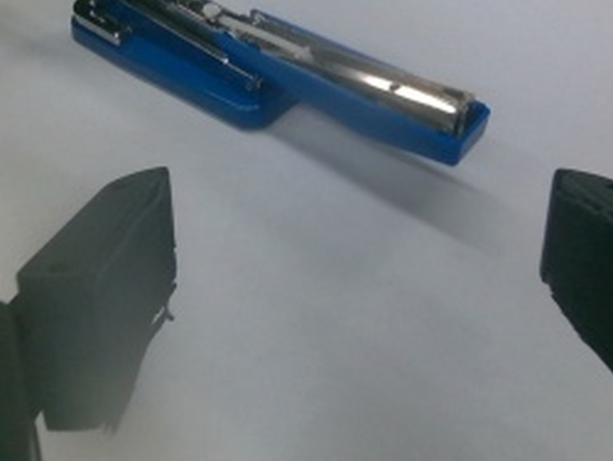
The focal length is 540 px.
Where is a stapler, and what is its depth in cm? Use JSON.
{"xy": [243, 64], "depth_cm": 22.3}
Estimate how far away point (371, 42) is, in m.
0.270
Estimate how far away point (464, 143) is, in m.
0.173
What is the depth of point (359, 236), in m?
0.188
